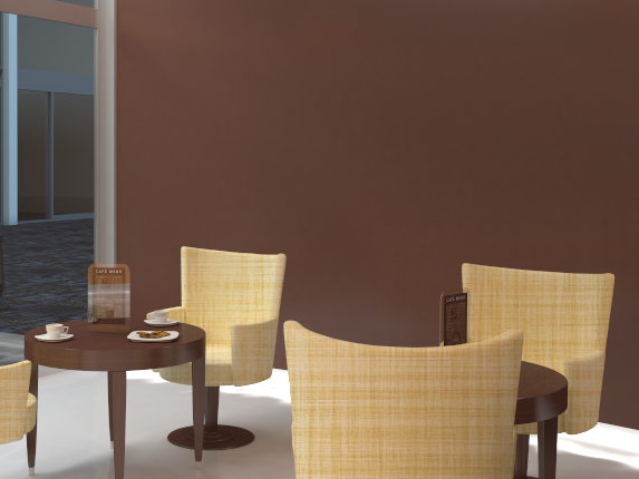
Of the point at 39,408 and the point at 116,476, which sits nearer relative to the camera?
the point at 116,476

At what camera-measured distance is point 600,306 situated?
460cm

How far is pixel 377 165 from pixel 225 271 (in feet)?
4.14

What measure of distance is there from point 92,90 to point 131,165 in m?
0.62

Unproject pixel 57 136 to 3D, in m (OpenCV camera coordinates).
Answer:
(-1.85, -0.73, 6.85)

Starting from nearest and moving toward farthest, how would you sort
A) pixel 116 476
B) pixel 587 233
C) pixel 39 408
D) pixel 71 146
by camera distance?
pixel 116 476
pixel 587 233
pixel 39 408
pixel 71 146

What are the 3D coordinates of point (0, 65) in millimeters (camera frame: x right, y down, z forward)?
(-2103, -1149, 6327)

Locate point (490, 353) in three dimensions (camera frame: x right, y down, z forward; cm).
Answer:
(49, 33, 295)

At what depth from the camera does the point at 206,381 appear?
5.14m

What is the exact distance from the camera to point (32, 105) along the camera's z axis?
21.7 feet

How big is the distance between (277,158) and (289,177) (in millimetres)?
159

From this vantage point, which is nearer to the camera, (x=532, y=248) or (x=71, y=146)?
(x=532, y=248)

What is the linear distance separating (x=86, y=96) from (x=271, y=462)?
334cm

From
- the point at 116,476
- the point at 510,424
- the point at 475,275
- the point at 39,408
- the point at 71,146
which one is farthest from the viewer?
the point at 71,146

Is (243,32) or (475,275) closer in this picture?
(475,275)

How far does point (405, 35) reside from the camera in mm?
6140

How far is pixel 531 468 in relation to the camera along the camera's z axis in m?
5.08

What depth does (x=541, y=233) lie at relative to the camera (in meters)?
5.73

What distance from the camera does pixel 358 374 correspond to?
2.93m

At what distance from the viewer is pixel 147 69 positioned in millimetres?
7135

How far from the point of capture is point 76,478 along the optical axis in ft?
15.5

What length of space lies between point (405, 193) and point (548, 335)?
1.60 meters

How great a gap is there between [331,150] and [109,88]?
6.28 ft
